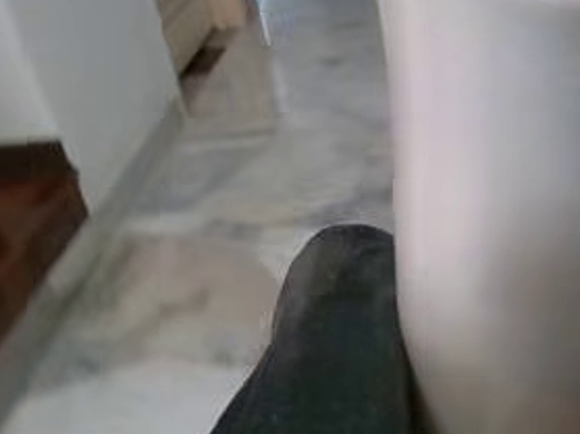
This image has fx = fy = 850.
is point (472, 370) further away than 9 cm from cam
No.
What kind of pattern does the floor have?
Marble-like, cloudy grey and beige patches.
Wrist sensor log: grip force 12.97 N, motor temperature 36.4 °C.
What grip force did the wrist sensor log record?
The recorded grip force was 12.97 N.
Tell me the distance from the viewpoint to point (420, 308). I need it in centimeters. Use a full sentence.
Point (420, 308) has a depth from the camera of 6.7 cm.
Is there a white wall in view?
Yes, on the left.
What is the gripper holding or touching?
Possibly the large pale object on the right.
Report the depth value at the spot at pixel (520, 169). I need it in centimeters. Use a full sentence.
The distance from the camera to the spot at pixel (520, 169) is 5.8 cm.
